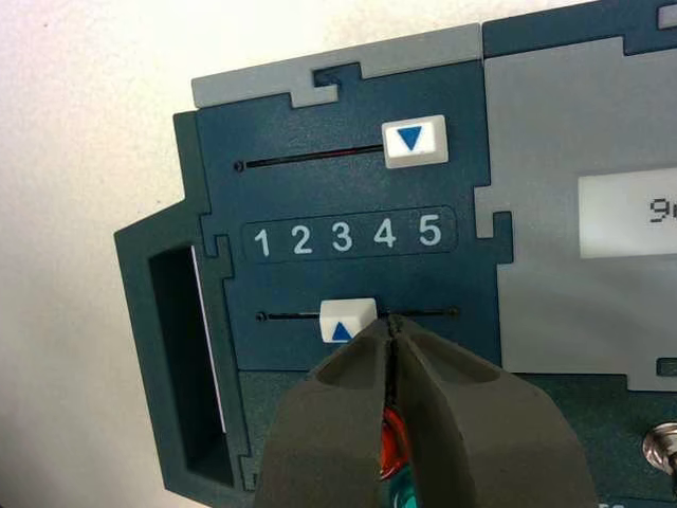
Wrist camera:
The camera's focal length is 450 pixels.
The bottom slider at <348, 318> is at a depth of 5.9 inches.
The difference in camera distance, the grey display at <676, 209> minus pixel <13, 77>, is -6.8 inches.
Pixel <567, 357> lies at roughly 5.4 inches from the camera.
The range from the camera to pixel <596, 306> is 5.2 inches.
